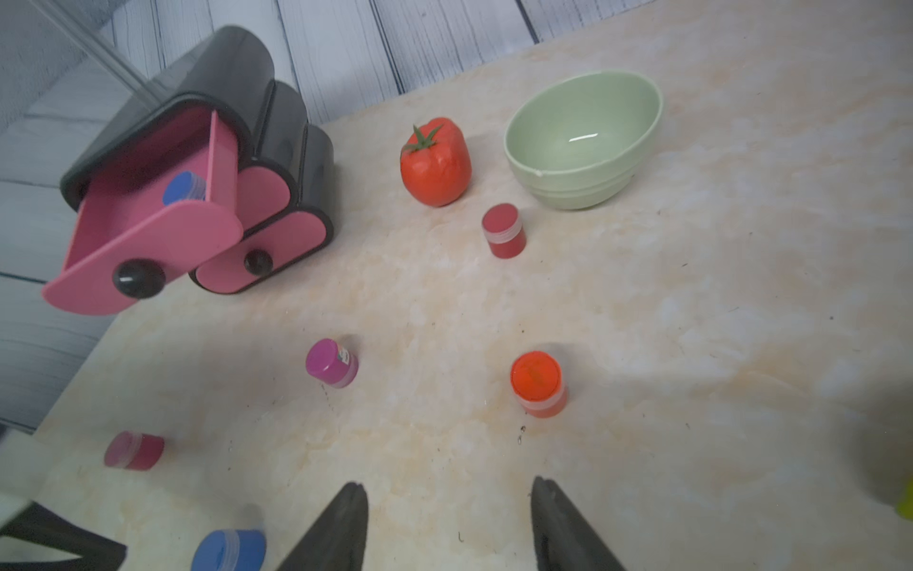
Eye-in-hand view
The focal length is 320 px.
Operator: Left/right offset of the orange can @ 537,380 with respect to the end effector? (Unit: inches) Round it.
Robot: Looks like 2 inches right.
Operator: How far must I push the gripper forward so the fingertips line up with the orange can @ 537,380? (Unit: inches) Round it.
Robot: 3 inches in the pointing direction.
